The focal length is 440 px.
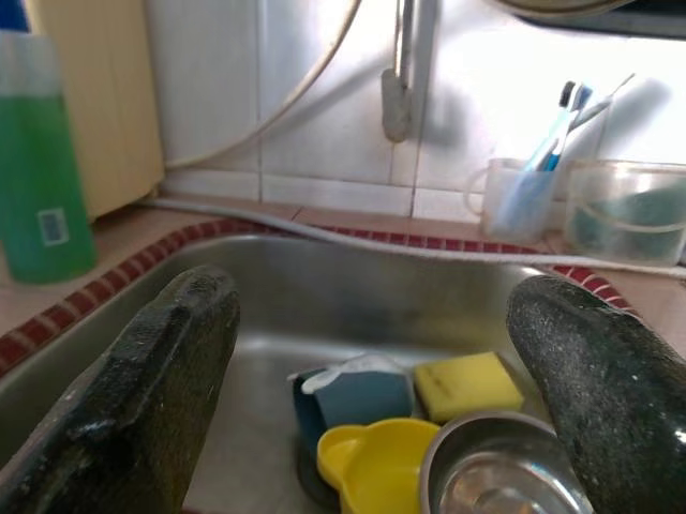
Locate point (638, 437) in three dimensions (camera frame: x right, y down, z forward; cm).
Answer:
(4.3, 2.6, 6.2)

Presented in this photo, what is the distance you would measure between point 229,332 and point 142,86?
44.9 cm

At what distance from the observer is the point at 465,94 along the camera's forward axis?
45.8 cm

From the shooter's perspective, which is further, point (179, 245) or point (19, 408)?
point (179, 245)

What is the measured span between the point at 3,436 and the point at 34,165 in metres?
0.170

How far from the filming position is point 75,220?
1.042ft

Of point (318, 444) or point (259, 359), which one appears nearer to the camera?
point (318, 444)

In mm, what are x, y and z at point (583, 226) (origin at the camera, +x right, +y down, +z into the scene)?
(220, -28, 390)

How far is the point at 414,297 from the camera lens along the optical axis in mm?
455

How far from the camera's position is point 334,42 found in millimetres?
406

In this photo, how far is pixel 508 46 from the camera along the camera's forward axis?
435 millimetres

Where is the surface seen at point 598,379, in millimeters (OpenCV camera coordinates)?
(42, 20, 70)

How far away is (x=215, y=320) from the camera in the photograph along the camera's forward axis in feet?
0.277

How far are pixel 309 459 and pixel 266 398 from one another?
0.087 m

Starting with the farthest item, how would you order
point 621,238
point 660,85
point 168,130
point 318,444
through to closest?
point 168,130 > point 660,85 > point 621,238 > point 318,444

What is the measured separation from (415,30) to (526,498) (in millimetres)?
431

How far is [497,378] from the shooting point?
16.95 inches

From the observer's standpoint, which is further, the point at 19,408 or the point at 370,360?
the point at 370,360

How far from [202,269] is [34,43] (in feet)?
0.948

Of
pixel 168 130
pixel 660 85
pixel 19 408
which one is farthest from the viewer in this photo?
pixel 168 130

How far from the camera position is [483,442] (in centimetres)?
30.7

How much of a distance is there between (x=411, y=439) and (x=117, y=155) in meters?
0.371

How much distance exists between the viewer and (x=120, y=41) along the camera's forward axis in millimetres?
410
